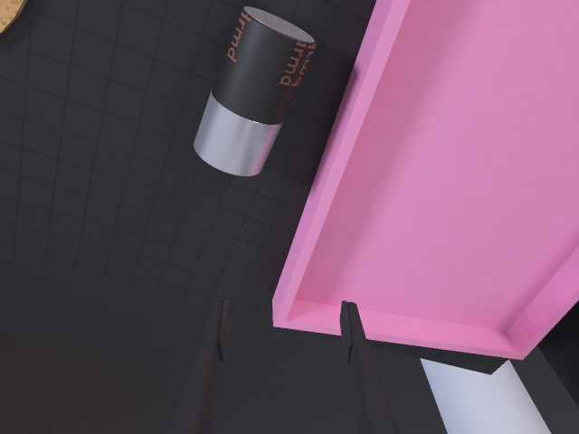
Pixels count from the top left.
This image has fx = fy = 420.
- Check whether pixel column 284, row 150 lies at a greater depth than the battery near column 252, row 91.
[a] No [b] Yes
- b
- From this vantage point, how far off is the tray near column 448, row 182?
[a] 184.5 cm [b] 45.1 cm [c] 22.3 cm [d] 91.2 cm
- c
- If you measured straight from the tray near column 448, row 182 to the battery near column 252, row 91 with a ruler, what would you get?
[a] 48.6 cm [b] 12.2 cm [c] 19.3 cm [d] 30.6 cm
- b
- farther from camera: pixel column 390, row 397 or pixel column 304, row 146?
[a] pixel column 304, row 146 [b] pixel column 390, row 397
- b
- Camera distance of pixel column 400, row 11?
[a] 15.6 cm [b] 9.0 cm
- a
